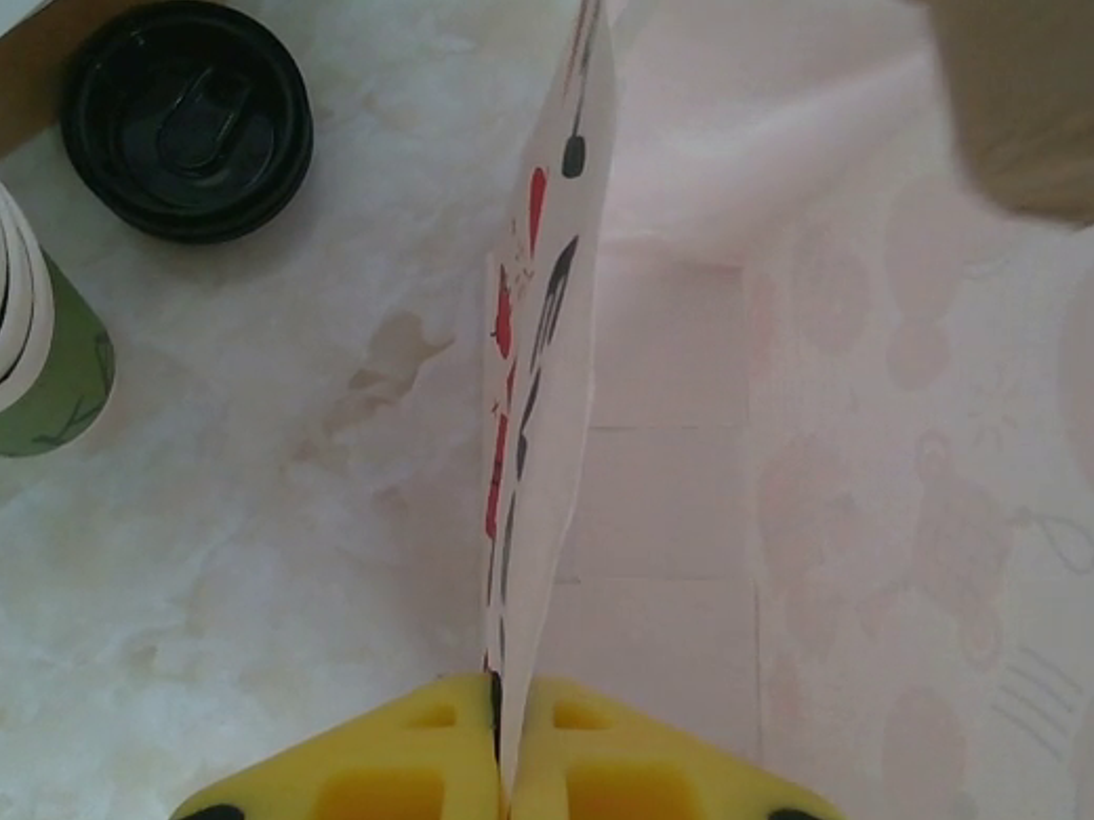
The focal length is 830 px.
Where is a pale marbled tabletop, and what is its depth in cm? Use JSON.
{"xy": [221, 600], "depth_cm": 31.2}
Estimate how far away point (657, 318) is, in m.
0.34
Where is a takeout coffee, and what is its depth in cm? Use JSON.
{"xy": [190, 120], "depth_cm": 32.3}
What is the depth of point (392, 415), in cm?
33.2
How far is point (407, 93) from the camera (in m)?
0.36
